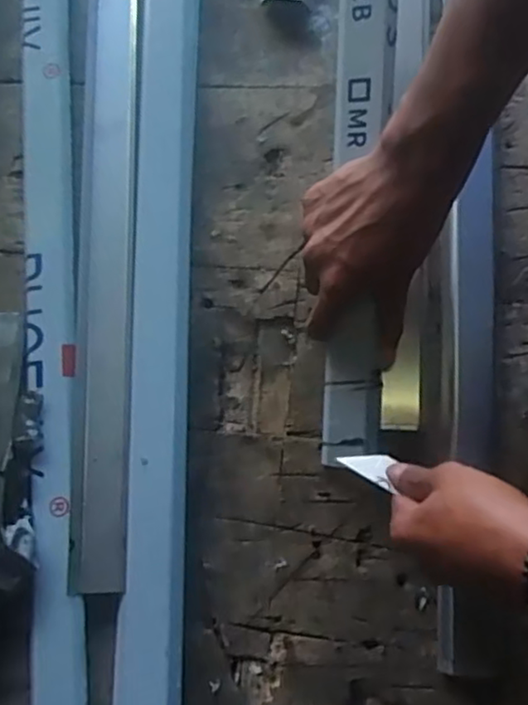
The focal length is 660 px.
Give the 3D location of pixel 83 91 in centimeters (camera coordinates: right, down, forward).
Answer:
(-15.1, -21.9, 57.3)

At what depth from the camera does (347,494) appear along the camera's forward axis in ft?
1.601

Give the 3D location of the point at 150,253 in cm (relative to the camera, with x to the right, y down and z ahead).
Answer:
(-9.0, -7.9, 54.0)

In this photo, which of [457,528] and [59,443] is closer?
[457,528]

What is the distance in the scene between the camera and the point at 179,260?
0.534 m

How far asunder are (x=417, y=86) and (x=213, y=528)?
33.0 cm

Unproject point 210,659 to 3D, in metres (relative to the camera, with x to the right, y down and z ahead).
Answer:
(-0.038, 0.221, 0.475)

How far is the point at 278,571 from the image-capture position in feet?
1.580

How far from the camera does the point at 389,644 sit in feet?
1.531

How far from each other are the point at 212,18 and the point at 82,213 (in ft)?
0.687

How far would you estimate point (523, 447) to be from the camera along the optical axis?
48.6cm

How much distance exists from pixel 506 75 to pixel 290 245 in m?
0.209

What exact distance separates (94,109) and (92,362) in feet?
0.716

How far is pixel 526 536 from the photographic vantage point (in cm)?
33.3

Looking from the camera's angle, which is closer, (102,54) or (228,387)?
(228,387)

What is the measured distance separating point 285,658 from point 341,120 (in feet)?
1.250

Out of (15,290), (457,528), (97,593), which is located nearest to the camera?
(457,528)

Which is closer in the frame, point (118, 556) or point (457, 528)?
point (457, 528)

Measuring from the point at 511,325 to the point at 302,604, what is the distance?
262 mm

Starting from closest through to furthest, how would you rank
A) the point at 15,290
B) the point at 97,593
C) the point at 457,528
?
the point at 457,528 < the point at 97,593 < the point at 15,290

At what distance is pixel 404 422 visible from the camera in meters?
0.497

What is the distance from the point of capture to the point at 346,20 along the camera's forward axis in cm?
46.3

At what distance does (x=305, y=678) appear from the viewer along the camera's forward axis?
1.513ft
